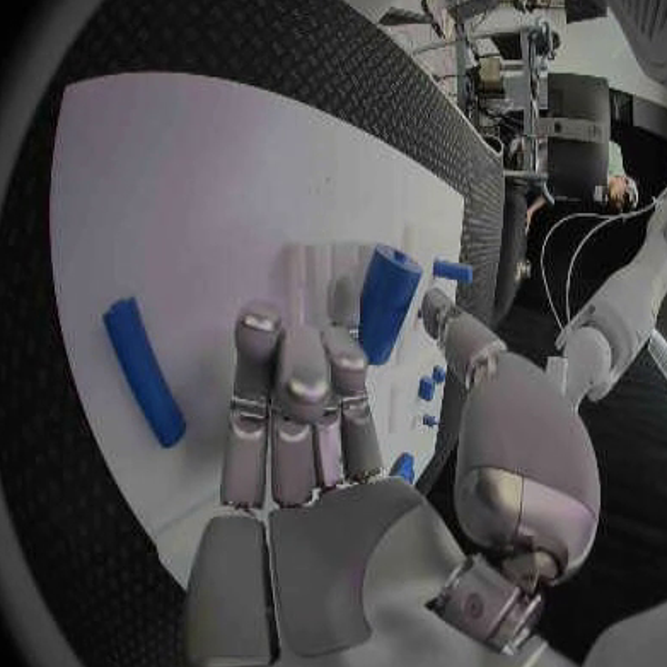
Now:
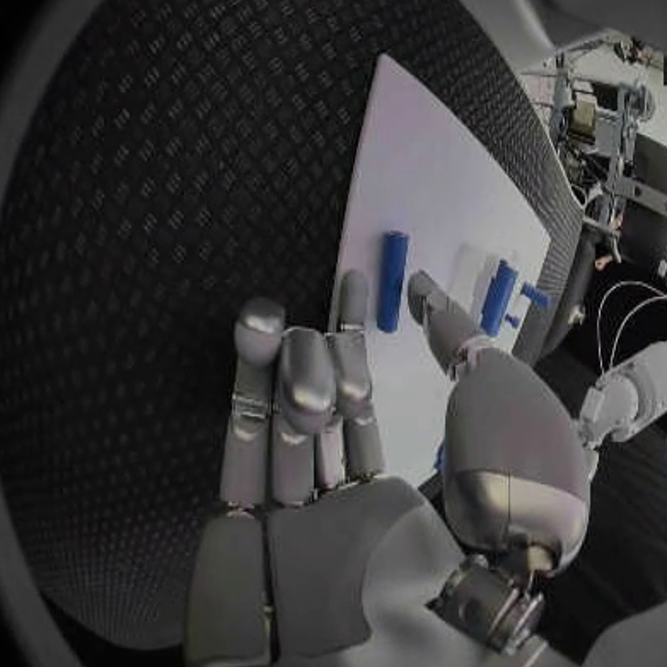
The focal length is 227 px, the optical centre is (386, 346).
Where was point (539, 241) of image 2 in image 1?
[449, 204]
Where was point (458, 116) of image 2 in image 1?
[224, 77]
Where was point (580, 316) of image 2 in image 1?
[527, 269]
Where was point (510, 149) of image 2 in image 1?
[357, 92]
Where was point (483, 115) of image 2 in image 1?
[283, 57]
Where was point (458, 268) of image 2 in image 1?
[295, 291]
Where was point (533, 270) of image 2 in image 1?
[449, 242]
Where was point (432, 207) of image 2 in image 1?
[200, 227]
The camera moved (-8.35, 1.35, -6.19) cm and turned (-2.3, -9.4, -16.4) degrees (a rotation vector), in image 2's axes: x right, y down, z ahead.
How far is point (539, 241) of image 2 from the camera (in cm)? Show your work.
Same point in image 1: (449, 204)
Lens distortion: too large to triangulate
Depth by eye ≈ 29.5 cm
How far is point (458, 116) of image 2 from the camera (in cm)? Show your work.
Same point in image 1: (224, 77)
Lens distortion: too large to triangulate
Depth by eye ≈ 12.5 cm
